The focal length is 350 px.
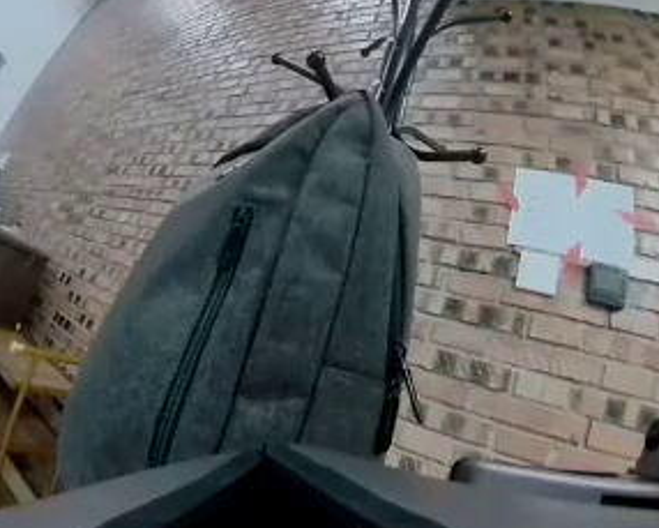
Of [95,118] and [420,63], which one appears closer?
[420,63]

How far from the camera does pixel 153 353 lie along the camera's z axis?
180 millimetres

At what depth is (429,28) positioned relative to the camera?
364 mm

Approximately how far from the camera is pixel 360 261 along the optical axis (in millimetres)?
179

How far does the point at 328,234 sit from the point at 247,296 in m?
0.055

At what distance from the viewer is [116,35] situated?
7.767 ft

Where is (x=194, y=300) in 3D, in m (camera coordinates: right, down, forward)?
(-0.077, 0.021, 0.190)

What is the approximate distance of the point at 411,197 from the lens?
0.218 meters

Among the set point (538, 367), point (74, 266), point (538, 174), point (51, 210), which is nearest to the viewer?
point (538, 367)

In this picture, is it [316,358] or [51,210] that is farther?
[51,210]

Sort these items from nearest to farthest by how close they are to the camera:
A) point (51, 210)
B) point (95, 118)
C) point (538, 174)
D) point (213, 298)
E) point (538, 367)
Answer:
1. point (213, 298)
2. point (538, 367)
3. point (538, 174)
4. point (51, 210)
5. point (95, 118)

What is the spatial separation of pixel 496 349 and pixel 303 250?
66.3 centimetres

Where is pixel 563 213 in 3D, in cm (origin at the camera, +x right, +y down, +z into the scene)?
(54.7, -12.0, 76.5)

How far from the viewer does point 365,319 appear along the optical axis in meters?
0.167

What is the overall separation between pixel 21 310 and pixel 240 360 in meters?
1.726

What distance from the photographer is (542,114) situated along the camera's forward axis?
0.875 m

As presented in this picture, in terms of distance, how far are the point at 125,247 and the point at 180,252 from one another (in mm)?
1228

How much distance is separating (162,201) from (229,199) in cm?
119.1

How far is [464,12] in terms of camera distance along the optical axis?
3.642 feet

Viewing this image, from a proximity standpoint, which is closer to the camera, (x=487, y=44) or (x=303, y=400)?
(x=303, y=400)

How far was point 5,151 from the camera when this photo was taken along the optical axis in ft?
8.354

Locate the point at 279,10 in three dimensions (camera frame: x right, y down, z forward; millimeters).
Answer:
(-197, -1260, 1515)

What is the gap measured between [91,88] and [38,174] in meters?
0.766
